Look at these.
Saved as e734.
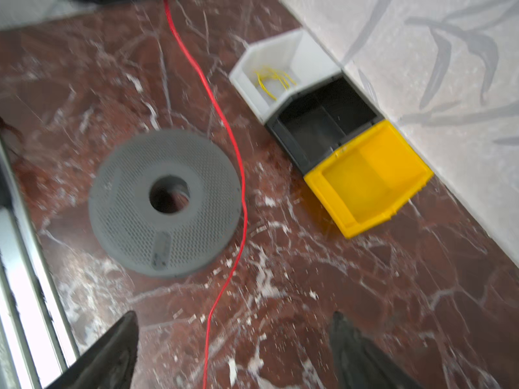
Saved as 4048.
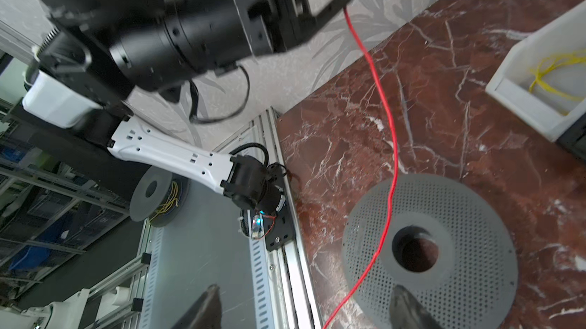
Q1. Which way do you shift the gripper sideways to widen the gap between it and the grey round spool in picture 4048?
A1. left

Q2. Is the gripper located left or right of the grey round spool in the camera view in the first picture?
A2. right

